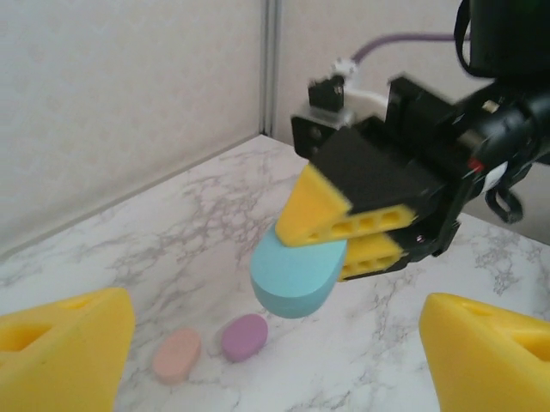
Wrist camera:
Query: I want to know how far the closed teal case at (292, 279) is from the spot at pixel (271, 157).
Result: Approximately 66.6 cm.
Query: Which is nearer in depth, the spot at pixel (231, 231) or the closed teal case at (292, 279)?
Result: the closed teal case at (292, 279)
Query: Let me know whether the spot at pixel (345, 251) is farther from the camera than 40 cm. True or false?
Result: False
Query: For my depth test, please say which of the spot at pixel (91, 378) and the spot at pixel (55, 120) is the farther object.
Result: The spot at pixel (55, 120) sits farther back.
